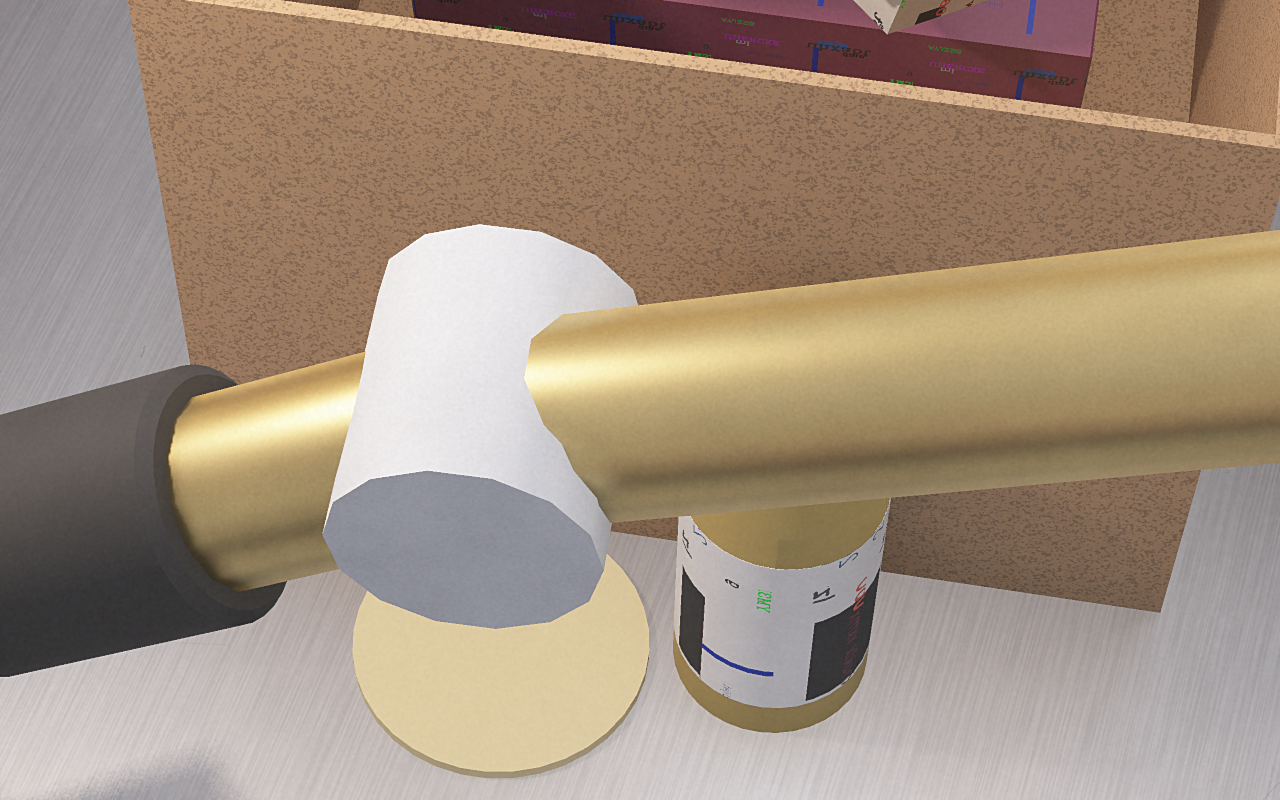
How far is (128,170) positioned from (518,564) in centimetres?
43.4

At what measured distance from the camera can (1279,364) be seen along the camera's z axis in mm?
596

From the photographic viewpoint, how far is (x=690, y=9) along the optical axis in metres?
1.026

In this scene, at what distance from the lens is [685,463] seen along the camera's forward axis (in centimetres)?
64.5

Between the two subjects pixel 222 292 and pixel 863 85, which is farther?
pixel 222 292

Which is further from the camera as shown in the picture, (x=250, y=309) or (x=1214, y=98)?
(x=1214, y=98)

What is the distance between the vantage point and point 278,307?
91.0cm

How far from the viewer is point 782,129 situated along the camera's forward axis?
809mm

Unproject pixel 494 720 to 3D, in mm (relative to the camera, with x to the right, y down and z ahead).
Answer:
(-43, 95, 932)

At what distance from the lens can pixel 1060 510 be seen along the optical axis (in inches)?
36.51

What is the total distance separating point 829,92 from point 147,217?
1.083 ft

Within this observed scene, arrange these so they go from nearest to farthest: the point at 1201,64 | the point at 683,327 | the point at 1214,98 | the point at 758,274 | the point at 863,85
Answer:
1. the point at 683,327
2. the point at 863,85
3. the point at 758,274
4. the point at 1214,98
5. the point at 1201,64

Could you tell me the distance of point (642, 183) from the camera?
0.837 metres

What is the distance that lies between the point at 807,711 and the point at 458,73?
0.764 ft

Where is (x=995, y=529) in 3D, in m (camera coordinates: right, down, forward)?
(0.107, 0.039, 0.941)

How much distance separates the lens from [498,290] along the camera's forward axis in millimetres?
668

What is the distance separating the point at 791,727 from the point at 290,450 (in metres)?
0.295
